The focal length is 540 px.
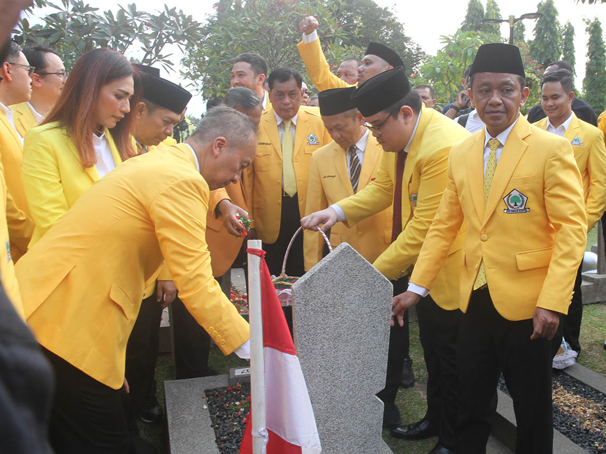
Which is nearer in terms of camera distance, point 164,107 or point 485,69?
point 485,69

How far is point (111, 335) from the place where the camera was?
2272mm

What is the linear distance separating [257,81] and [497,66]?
3036mm

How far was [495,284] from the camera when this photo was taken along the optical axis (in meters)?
2.68

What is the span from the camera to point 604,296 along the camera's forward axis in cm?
659

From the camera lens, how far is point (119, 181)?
7.67 ft

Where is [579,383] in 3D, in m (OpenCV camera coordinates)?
(2.18, 1.23, 4.33)

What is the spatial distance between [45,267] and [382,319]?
165cm

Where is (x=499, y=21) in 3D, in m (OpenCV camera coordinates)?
(5.16, -5.42, 14.39)

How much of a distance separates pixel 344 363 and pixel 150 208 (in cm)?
127

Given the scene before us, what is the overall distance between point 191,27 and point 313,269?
459 cm

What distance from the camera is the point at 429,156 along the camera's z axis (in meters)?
3.36

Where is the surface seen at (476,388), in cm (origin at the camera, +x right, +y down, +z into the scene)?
(91, 85, 287)

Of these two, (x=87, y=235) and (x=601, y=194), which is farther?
(x=601, y=194)

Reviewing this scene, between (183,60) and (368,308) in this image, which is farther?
(183,60)

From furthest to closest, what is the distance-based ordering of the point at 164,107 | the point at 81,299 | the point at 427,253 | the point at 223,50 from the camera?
the point at 223,50 > the point at 164,107 > the point at 427,253 > the point at 81,299

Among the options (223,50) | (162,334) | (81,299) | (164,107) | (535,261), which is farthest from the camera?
(223,50)

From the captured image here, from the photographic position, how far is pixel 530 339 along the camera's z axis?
2.64 m

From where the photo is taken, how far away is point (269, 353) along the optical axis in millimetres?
2305

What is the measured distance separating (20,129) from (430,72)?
10.2 meters

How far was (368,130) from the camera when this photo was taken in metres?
4.38

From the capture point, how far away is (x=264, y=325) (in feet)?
7.69

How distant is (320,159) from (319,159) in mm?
15
